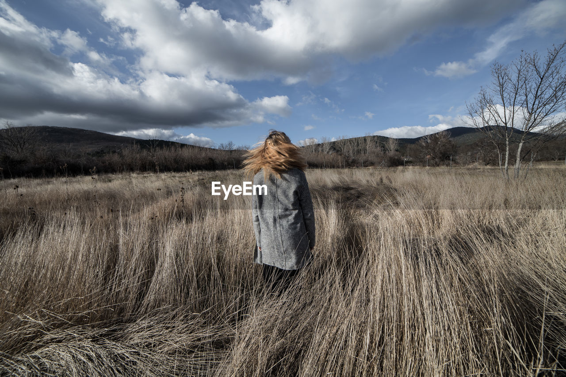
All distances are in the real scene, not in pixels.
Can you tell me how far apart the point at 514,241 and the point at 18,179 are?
23.3 meters

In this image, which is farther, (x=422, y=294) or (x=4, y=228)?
(x=4, y=228)

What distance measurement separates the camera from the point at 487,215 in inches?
169

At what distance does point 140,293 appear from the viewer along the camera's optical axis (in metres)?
2.37

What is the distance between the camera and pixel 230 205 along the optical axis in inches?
216

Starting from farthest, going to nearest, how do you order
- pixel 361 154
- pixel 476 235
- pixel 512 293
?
pixel 361 154
pixel 476 235
pixel 512 293

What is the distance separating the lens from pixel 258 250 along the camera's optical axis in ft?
7.36

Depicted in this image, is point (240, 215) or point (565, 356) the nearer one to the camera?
point (565, 356)

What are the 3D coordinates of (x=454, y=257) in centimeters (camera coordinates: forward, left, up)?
(180, -143, -58)

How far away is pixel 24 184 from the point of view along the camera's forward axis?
10711 millimetres

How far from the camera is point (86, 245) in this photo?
101 inches

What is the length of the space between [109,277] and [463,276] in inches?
134

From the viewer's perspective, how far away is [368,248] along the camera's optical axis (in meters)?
2.46

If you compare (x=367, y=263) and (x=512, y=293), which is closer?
(x=512, y=293)

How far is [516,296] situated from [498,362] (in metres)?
0.81

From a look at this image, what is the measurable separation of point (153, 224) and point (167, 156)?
24596 millimetres

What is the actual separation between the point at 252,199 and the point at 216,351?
50.2 inches

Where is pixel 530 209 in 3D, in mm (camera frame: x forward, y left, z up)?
(4363, -5029, -431)

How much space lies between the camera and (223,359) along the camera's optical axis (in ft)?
5.07

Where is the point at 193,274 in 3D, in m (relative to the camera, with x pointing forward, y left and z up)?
(2.48, 1.03, -1.00)

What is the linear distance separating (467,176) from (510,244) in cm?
1004

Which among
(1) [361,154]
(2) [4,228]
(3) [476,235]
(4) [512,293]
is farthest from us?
(1) [361,154]

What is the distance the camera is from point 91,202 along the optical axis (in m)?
6.36
